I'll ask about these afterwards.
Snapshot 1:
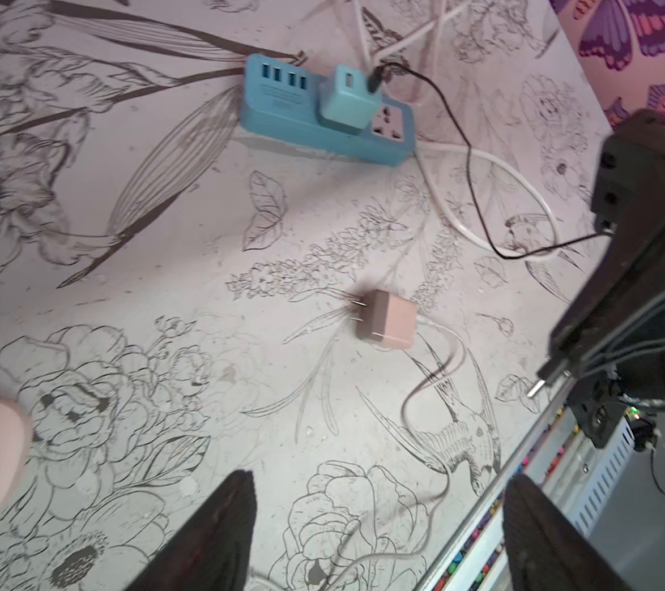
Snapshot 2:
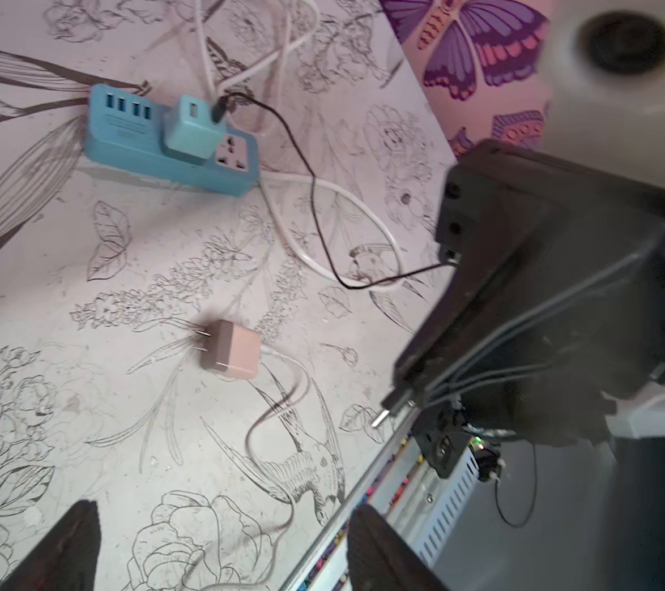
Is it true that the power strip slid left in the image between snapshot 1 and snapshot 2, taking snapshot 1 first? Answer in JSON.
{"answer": "yes"}
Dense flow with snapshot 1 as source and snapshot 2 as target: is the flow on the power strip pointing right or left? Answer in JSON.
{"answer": "left"}
